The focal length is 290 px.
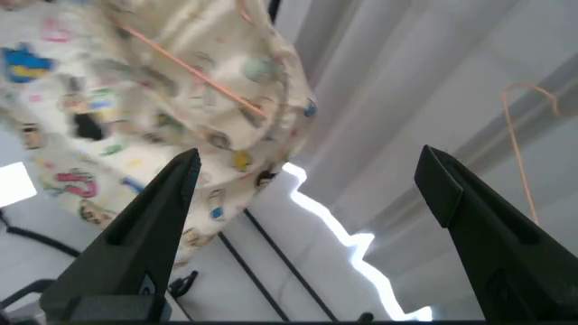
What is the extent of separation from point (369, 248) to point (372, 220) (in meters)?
0.139

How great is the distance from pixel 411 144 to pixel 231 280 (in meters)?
0.765

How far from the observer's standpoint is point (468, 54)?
686 mm

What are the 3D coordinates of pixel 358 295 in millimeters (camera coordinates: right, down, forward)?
(281, 521, 1126)

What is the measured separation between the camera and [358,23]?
854 millimetres

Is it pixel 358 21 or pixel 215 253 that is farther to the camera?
pixel 215 253

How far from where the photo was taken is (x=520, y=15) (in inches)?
23.20

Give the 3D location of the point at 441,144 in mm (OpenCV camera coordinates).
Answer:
(436, -48, 816)

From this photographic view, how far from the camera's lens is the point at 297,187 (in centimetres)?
129.6

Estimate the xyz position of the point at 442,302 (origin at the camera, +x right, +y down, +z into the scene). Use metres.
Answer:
(0.545, 0.493, 1.002)

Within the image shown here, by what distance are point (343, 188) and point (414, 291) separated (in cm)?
46.3

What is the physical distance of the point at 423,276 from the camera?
1.025m

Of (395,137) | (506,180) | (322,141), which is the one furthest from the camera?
(322,141)

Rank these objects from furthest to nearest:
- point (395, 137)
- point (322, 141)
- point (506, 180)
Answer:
point (322, 141)
point (395, 137)
point (506, 180)

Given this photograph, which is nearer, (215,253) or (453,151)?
(453,151)

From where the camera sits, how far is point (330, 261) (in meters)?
1.168

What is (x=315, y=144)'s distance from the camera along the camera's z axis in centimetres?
119.5

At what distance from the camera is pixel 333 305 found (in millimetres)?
1087

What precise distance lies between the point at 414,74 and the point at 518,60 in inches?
9.22

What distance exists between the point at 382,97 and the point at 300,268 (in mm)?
701

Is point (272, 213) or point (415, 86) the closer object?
point (415, 86)

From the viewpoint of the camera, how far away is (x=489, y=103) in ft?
2.266

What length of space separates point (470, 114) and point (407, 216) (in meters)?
0.406
